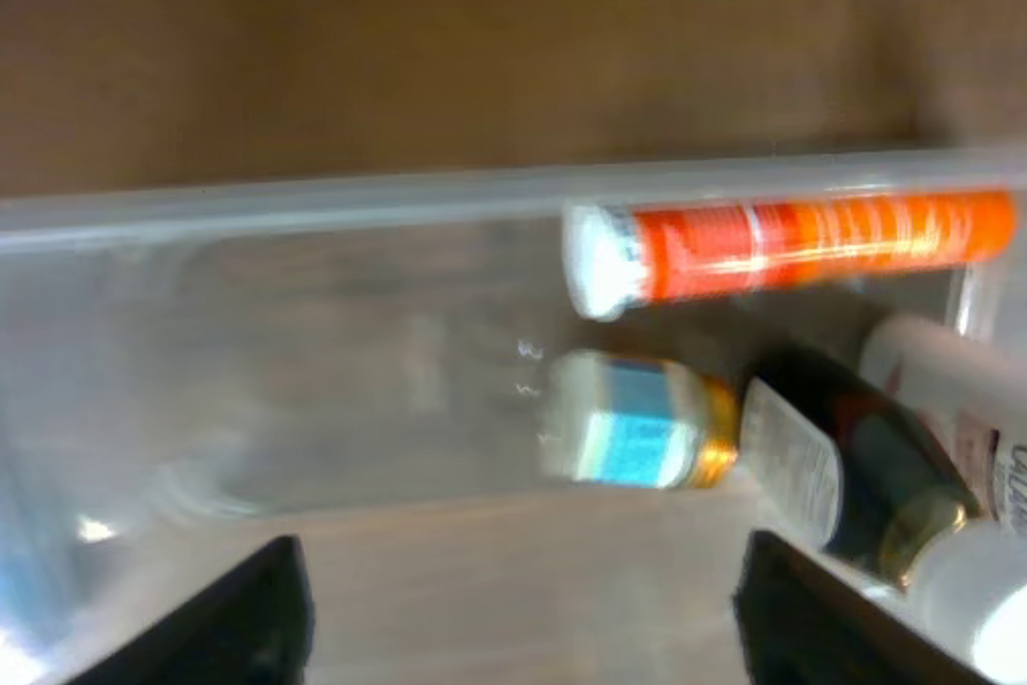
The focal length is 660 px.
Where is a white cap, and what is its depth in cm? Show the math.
Location: (602, 256)
Edges: (604, 207), (604, 319)
Span in the image = 319 - 207 = 112 px
True span ≈ 3.2 cm
Depth = focal length × true span / span in the image = 660 × 3.2 / 112 = 18.9 cm
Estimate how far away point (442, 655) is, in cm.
25.9
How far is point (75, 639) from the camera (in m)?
0.232
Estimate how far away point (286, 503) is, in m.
0.228
